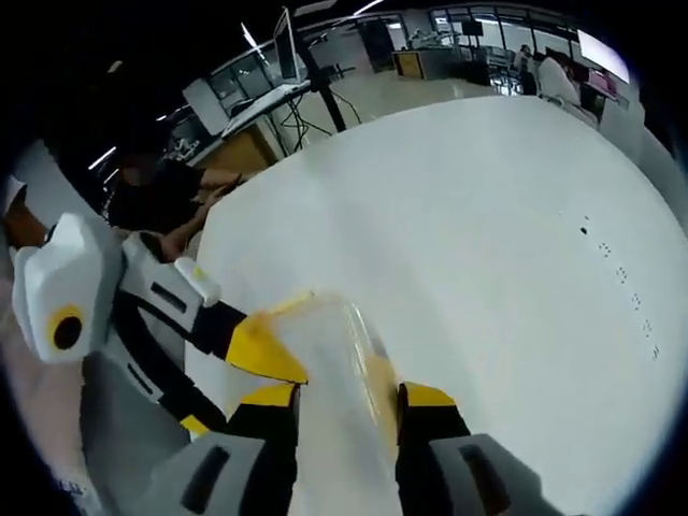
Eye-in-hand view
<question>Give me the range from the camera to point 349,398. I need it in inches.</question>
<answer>7 in</answer>
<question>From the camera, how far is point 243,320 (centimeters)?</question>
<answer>11 cm</answer>
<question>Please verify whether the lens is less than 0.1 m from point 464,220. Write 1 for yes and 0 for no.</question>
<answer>0</answer>
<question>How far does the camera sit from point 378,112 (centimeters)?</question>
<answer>223 cm</answer>
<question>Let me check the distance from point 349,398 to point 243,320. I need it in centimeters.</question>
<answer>12 cm</answer>
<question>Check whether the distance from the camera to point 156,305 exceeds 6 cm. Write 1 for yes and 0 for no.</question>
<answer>1</answer>
